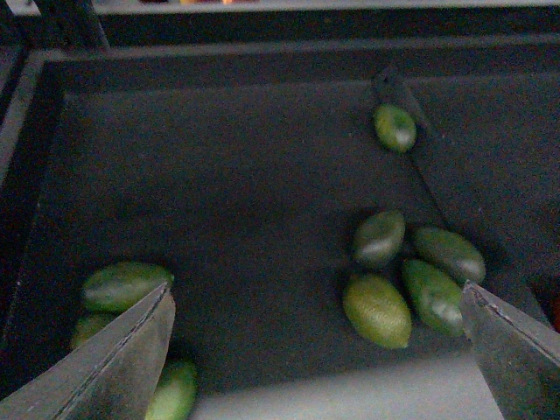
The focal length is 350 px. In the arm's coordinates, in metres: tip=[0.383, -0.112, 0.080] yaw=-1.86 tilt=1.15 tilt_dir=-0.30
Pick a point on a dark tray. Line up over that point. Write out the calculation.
Dark tray: at (227, 193)
Going straight down, the gripper lands at: (279, 413)
Gap right in the image ≈ -0.082 m
Gap up in the image ≈ 0.295 m
Image right, in the arm's axes = (cos(yaw), sin(yaw)) = (cos(-1.86), sin(-1.86)) = (-0.285, -0.958)
Image up, in the arm's axes = (-sin(yaw), cos(yaw)) = (0.958, -0.285)
Move = gap right × image right + gap up × image up = -0.082 × (-0.285, -0.958) + 0.295 × (0.958, -0.285) = (0.306, -0.006) m
Goal = tip + move = (0.383, -0.112) + (0.306, -0.006) = (0.689, -0.118) m
Length of the move = √(0.306² + (-0.006)²) = 0.306 m
Already lined up (within 0.02 m)? 0.306 ≥ 0.02, so no
